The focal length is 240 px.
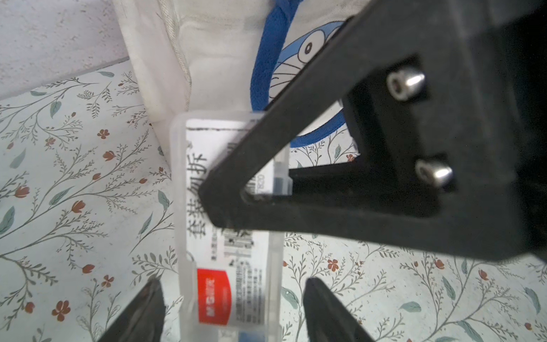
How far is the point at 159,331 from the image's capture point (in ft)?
0.273

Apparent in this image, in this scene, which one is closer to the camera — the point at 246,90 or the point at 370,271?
the point at 246,90

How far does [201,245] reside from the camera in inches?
3.64

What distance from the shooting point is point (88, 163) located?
0.291 m

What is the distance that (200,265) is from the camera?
95 mm

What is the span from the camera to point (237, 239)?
92 mm

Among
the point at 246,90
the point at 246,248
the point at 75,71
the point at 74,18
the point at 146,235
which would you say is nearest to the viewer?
the point at 246,248

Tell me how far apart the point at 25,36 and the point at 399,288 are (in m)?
0.602

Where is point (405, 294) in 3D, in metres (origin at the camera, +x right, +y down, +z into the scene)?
(0.151, 0.134, 0.312)

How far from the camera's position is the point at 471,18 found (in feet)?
0.154

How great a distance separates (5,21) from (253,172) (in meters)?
0.455

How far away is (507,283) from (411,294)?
0.440 ft

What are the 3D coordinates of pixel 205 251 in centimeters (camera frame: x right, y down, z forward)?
(-2.8, 3.0, 9.3)

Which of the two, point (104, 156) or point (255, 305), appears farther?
point (104, 156)

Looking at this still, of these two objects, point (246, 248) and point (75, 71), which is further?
point (75, 71)

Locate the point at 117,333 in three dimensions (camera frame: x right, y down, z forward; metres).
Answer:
(-0.044, 0.043, 0.064)

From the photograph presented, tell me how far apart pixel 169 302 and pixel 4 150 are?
0.294 m

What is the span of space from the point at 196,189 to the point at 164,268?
21.7 centimetres

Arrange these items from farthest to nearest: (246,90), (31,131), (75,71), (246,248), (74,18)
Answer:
(75,71), (74,18), (31,131), (246,90), (246,248)

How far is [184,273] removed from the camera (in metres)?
0.096

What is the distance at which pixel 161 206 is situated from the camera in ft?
0.946

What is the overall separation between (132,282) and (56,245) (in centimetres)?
9.7

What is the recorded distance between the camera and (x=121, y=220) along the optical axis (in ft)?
0.882
